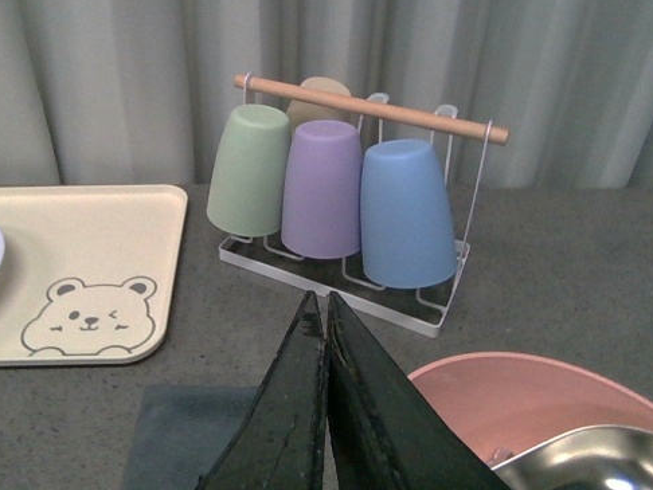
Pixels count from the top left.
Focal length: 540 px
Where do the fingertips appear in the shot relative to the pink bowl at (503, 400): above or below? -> above
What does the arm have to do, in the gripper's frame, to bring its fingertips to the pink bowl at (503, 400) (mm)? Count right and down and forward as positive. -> 136, 204, 137
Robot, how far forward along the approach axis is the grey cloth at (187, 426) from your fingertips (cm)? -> 16.5
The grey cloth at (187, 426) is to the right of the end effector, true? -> no
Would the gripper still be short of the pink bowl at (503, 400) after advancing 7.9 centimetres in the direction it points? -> yes
